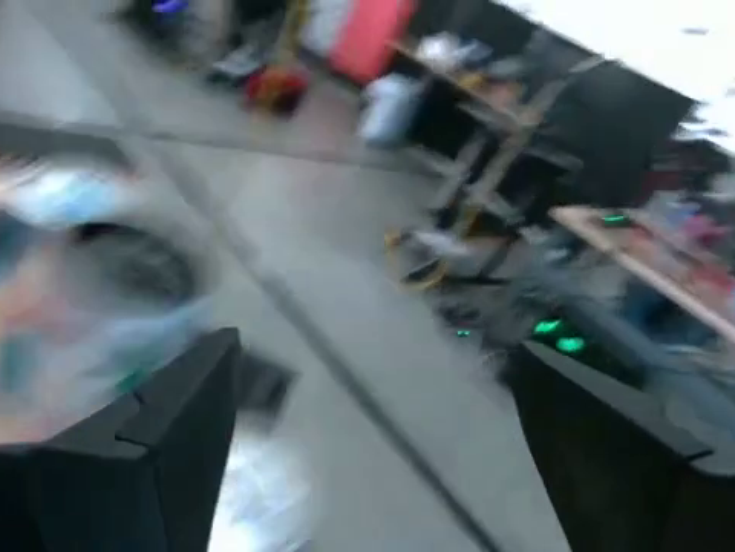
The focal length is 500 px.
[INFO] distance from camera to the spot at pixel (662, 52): 3.098m.
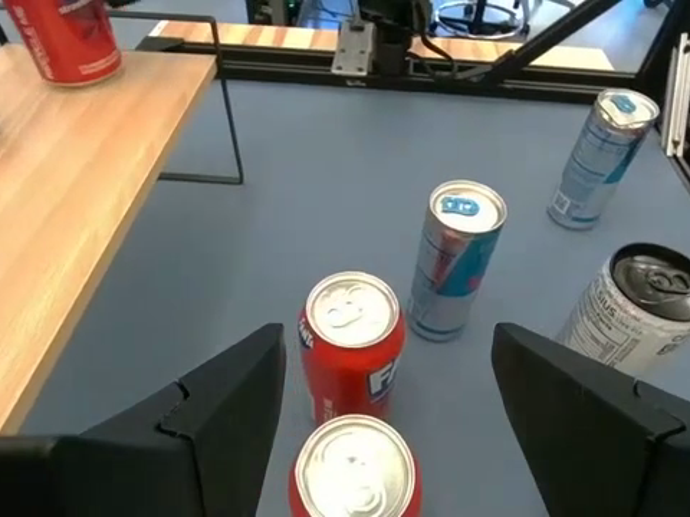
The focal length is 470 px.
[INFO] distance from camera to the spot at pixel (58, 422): 0.329m.
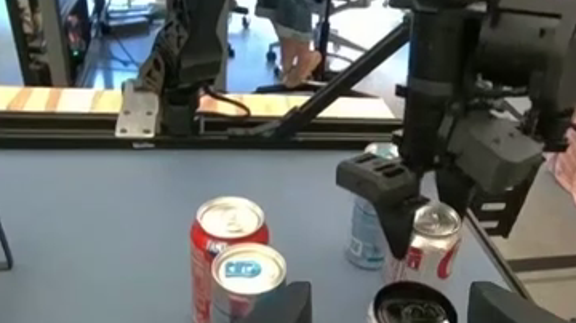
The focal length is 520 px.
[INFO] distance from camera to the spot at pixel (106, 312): 0.497m.
